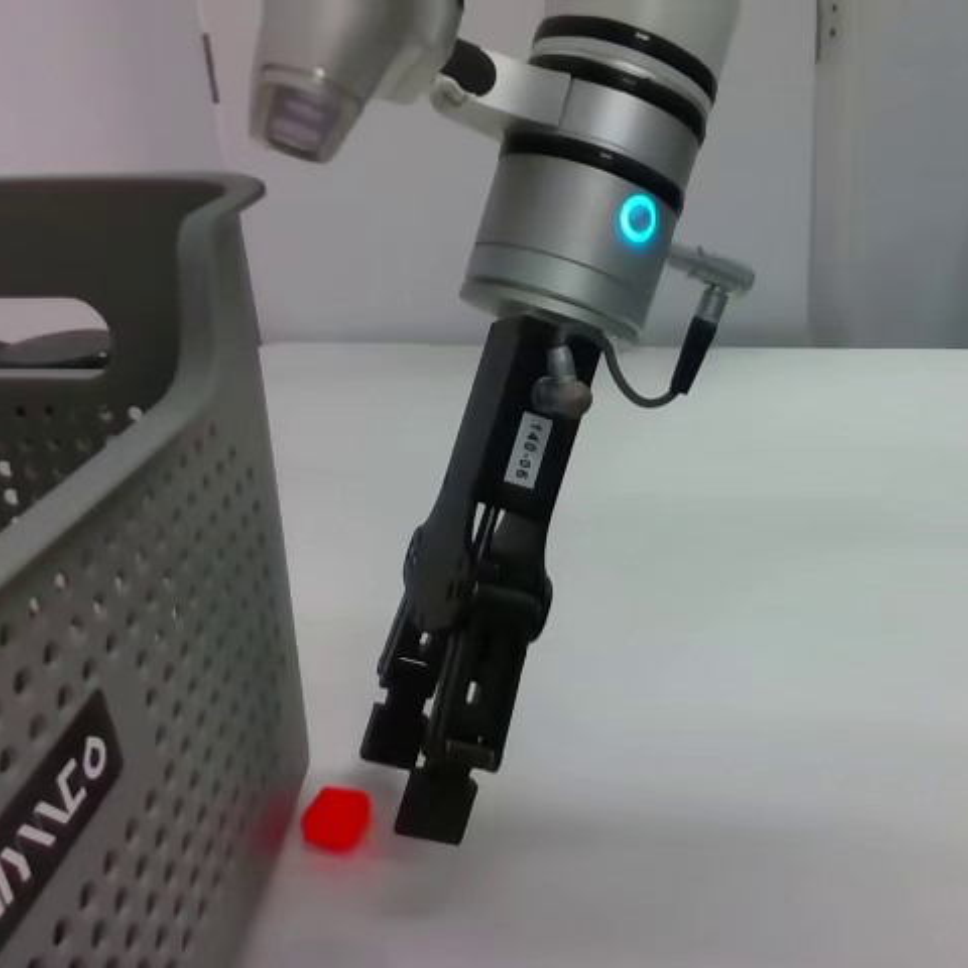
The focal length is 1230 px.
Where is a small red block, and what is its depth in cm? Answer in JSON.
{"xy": [335, 817], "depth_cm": 37.8}
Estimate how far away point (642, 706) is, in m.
0.44
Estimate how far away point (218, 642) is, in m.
0.32
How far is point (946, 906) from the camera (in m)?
0.35
